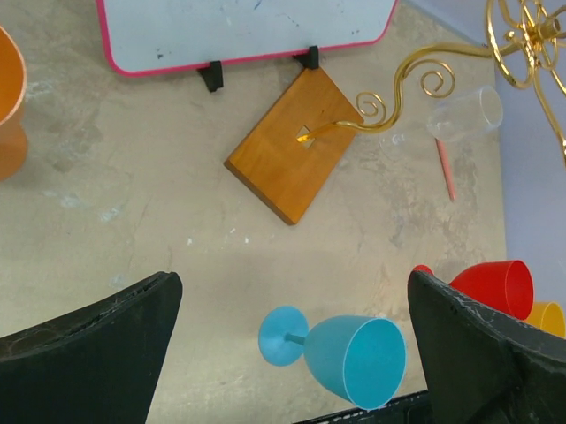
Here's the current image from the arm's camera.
Which way is the whiteboard near (167,35) from the fingertips, left or right, and how far?
A. left 0.141 m B. right 0.141 m
A
Along the gripper's forward direction, how far do the fingertips have left to the whiteboard near (167,35)?
A. 0.145 m B. 0.067 m C. 0.031 m D. 0.316 m
D
